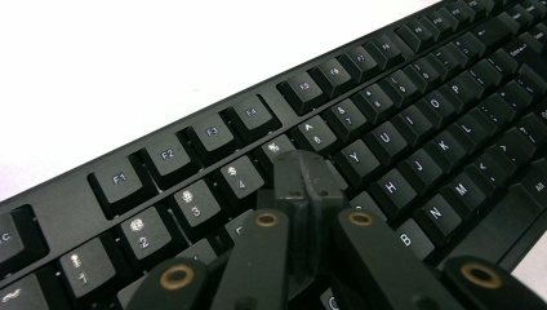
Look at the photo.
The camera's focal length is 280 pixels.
point (364, 178) camera depth (cm)	11.7
depth reading for point (315, 141) (cm)	11.8
point (306, 27) observed depth (cm)	18.0
point (234, 221) observed depth (cm)	10.0
point (75, 258) depth value (cm)	8.8
